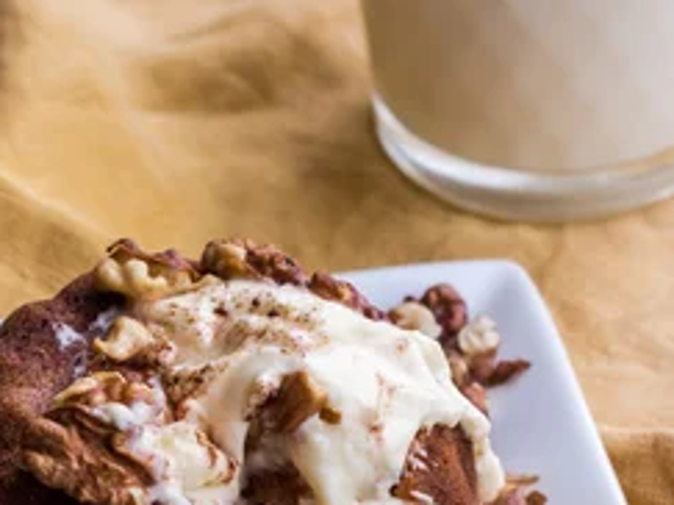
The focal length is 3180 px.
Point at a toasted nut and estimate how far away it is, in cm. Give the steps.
Position in the image: (106, 392)
Edges: (51, 403), (162, 392)
Size in the image = sqrt((162 - 51)^2 + (403 - 392)^2) = 112 px
Real size: about 1.7 cm
Depth = focal length * real size / size in the image = 3180 * 1.7 / 112 = 48.3 cm
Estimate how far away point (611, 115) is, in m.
0.629
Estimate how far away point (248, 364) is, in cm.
50.0
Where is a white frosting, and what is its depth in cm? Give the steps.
Position in the image: (350, 387)
Edges: (140, 312), (497, 492)
Size in the image = sqrt((497 - 140)^2 + (492 - 312)^2) = 400 px
Real size: about 6.3 cm
Depth = focal length * real size / size in the image = 3180 * 6.3 / 400 = 50.1 cm
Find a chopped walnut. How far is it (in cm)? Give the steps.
Position in the image: (87, 464)
Edges: (31, 437), (151, 498)
Size in the image = sqrt((151 - 31)^2 + (498 - 437)^2) = 135 px
Real size: about 2.1 cm
Depth = focal length * real size / size in the image = 3180 * 2.1 / 135 = 49.5 cm
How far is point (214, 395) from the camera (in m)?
0.499
